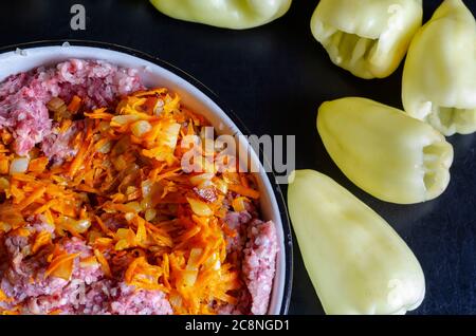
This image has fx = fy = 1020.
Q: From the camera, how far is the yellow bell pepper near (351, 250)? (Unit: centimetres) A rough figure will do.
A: That's 64 cm.
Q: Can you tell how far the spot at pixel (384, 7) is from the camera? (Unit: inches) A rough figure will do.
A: Its depth is about 26 in.
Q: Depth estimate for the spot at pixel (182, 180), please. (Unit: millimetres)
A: About 614 mm from the camera.
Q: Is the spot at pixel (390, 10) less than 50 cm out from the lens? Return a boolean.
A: false
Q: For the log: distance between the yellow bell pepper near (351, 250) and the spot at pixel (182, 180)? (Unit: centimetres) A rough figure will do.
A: They're about 12 cm apart.
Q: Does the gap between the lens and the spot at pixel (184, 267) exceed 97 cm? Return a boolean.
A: false
